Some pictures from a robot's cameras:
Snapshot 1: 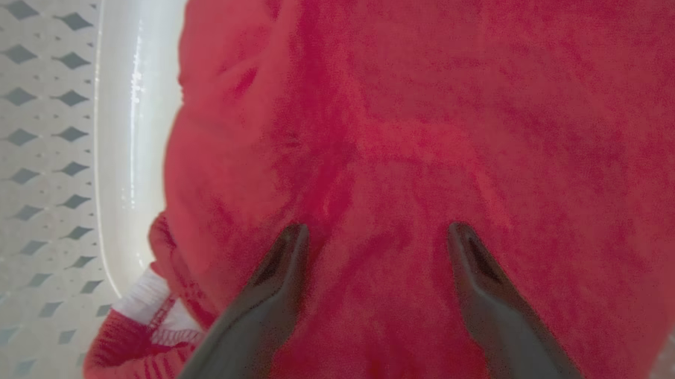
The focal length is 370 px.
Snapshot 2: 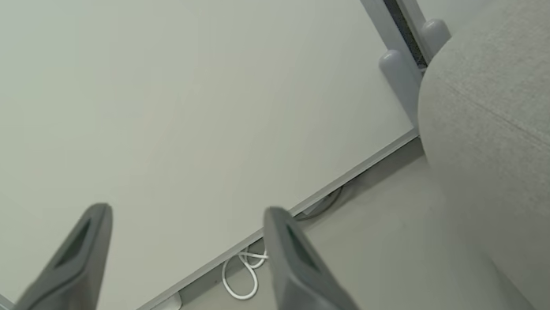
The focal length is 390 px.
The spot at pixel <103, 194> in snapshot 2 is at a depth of 724 mm.
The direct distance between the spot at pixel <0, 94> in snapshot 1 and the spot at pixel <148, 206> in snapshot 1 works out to 61 mm.
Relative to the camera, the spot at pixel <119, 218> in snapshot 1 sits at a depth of 165 mm.
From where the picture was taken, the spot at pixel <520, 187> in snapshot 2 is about 310 mm away.
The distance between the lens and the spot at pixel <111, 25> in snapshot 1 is 145 mm.
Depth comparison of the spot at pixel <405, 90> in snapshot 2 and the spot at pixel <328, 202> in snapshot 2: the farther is the spot at pixel <328, 202> in snapshot 2.
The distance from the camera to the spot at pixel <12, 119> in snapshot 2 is 629 mm.
